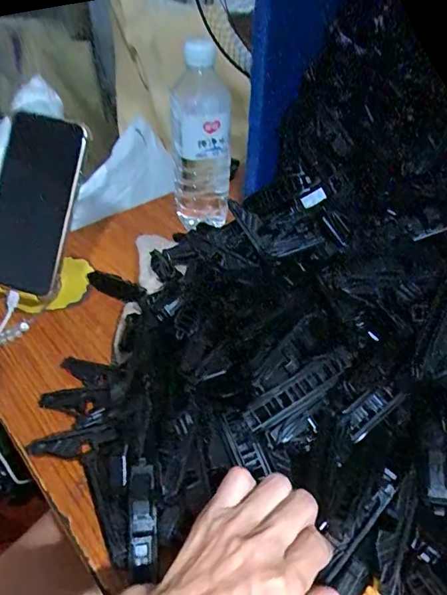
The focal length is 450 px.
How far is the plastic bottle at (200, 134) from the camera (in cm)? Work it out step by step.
Endpoints: (196, 38), (195, 228)
True size ~ 22.4 cm
Size in pixels = sqrt((196 - 195)**2 + (228 - 38)**2) = 190 px
Distance = focal length * true size / size in pixels = 450 * 22.4 / 190 = 53.1 cm
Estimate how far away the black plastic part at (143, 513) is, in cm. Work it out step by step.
Endpoints: (143, 458), (142, 583)
True size ~ 8.1 cm
Size in pixels = sqrt((143 - 142)**2 + (583 - 458)**2) = 125 px
Distance = focal length * true size / size in pixels = 450 * 8.1 / 125 = 29.2 cm
